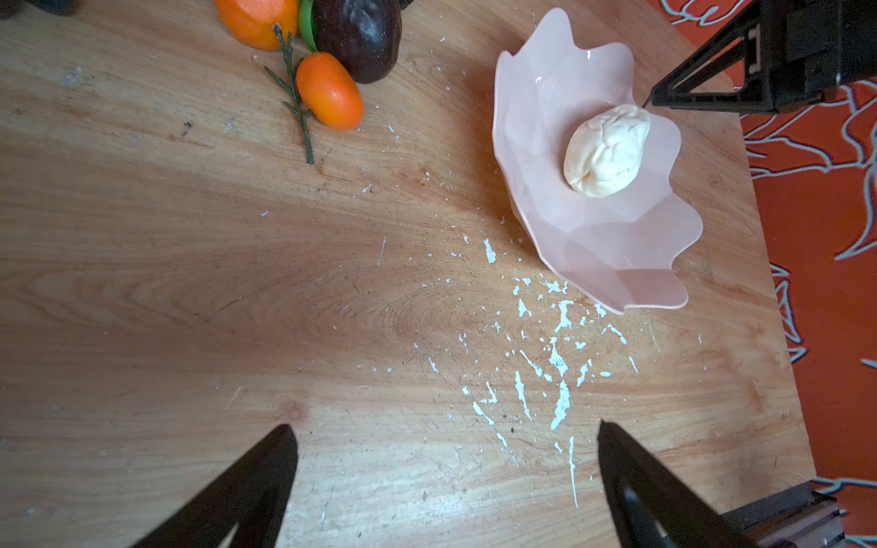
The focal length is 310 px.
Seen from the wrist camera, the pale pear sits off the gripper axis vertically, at 50 millimeters up.
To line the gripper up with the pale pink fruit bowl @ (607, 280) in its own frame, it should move 148 millimeters to the right and 49 millimeters down.
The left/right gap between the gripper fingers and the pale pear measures 143 millimeters to the right.
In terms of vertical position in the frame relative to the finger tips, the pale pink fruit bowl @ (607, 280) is further up.
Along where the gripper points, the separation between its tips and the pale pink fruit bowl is 177 millimeters.
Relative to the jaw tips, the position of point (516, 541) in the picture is lower.
